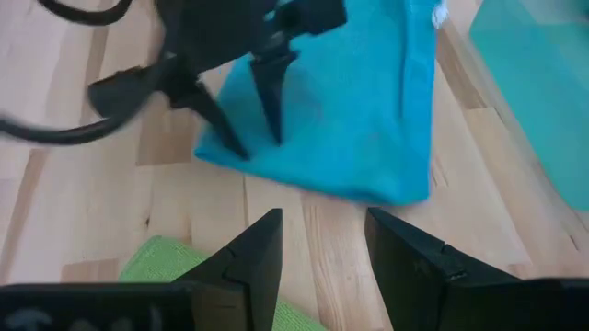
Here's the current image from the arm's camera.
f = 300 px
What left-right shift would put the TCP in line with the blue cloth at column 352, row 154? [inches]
right 1.6 in
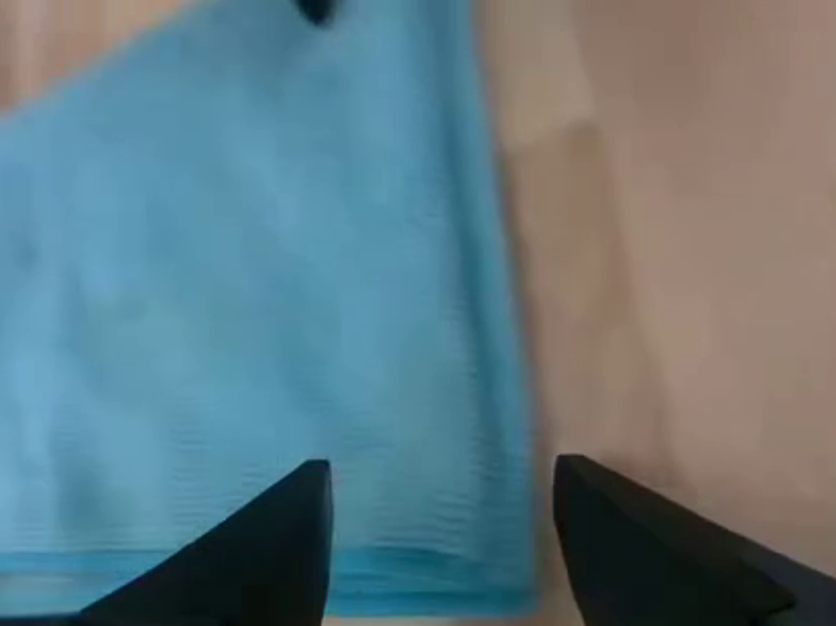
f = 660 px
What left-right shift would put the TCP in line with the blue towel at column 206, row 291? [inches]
left 2.1 in
